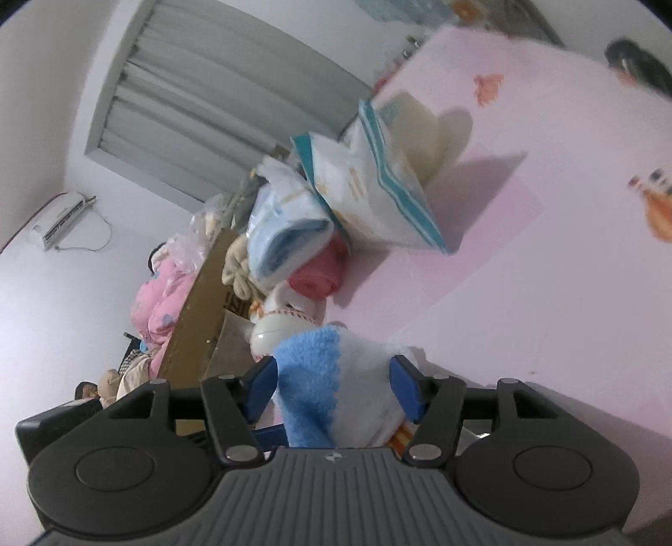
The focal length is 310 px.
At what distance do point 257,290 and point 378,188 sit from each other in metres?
0.213

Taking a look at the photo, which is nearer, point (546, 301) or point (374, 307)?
point (546, 301)

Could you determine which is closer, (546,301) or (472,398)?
(472,398)

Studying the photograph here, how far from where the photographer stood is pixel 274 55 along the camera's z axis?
2.226 meters

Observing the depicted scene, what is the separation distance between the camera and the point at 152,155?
2796mm

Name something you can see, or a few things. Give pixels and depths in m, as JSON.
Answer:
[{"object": "cloth", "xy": [336, 386], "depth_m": 0.127}]

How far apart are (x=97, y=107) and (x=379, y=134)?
3589mm

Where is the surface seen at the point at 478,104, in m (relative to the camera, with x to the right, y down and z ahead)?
(0.121, -0.154, 0.213)

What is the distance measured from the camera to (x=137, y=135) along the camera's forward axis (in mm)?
2607

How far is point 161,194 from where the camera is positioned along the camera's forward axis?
287.8 cm

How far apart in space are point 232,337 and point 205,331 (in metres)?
0.100

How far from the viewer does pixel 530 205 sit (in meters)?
0.136

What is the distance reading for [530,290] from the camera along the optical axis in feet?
0.394

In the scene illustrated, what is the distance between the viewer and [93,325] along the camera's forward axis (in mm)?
2150

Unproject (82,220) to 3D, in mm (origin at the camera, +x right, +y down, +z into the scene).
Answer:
(-2795, -732, 2574)

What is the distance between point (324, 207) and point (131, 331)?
287.0cm

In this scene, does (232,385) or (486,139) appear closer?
(232,385)

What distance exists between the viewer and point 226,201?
1193 millimetres
